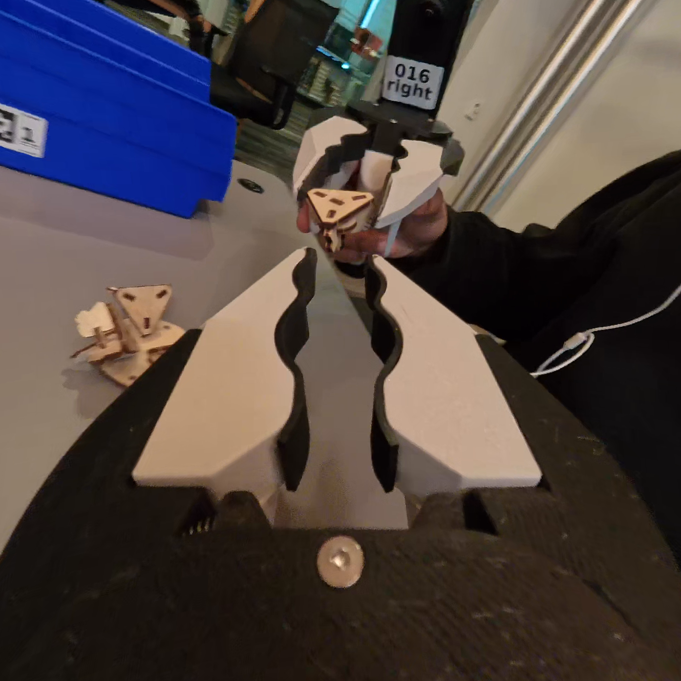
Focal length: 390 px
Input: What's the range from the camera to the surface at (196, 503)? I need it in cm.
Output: Approx. 6.4 cm.
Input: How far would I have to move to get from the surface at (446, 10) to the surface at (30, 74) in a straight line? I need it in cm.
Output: Approx. 26.1 cm.
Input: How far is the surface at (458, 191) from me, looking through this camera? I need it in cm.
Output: Approx. 304.3 cm.
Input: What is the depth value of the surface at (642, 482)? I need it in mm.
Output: Approx. 235 mm.
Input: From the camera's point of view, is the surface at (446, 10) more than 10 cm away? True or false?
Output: True.
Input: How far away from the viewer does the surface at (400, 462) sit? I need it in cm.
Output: Approx. 7.4 cm.
